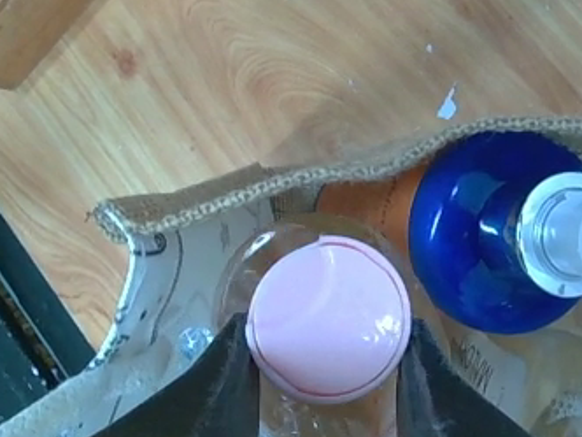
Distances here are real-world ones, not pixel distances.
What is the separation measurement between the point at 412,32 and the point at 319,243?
0.210 meters

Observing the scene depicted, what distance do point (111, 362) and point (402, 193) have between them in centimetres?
8.8

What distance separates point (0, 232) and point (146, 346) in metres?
0.247

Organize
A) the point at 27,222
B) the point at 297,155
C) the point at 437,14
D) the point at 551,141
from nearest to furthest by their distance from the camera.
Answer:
the point at 551,141 → the point at 437,14 → the point at 297,155 → the point at 27,222

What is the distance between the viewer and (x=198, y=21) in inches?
14.02

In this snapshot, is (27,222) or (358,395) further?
(27,222)

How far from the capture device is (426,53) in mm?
310

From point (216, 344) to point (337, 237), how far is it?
0.030m

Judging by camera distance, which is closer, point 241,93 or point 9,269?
point 241,93

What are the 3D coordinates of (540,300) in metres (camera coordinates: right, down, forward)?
(0.061, 0.020, 0.161)

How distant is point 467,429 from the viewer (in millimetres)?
83

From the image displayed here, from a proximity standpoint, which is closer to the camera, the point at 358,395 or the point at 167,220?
the point at 358,395

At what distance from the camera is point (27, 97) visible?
397 mm

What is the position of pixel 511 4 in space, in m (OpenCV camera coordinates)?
(0.098, -0.095, 0.296)

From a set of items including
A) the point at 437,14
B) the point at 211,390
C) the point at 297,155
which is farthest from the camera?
the point at 297,155

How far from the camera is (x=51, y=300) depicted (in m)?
0.397

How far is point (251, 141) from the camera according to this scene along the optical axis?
344mm

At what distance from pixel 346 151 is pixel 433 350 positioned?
215mm

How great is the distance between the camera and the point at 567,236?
133mm

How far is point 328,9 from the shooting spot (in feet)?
1.079

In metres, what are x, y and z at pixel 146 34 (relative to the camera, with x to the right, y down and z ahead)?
(-0.074, -0.095, 0.368)

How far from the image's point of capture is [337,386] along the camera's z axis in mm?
125

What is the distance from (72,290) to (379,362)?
293mm
